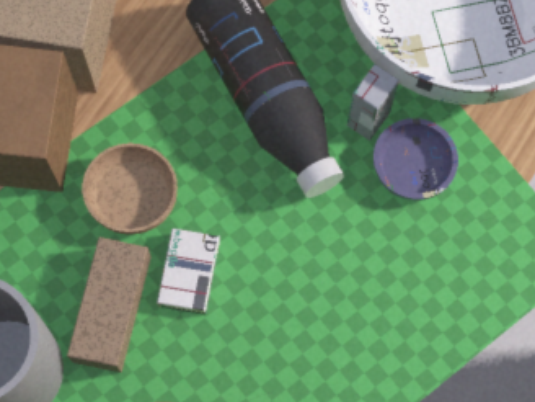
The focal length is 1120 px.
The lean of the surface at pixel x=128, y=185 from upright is 90 degrees.
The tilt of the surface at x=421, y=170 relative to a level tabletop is 0 degrees.
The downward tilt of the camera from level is 71 degrees.
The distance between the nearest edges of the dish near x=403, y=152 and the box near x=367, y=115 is 0.6 centimeters.
